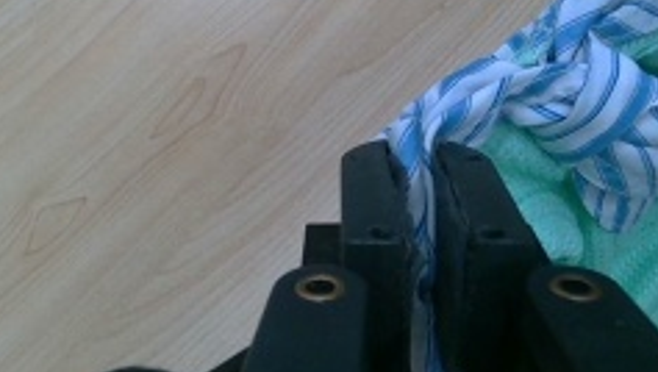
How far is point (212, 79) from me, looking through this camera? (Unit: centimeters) 27.5 cm
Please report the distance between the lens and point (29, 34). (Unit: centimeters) 29.6 cm
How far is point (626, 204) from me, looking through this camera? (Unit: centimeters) 11.9 cm
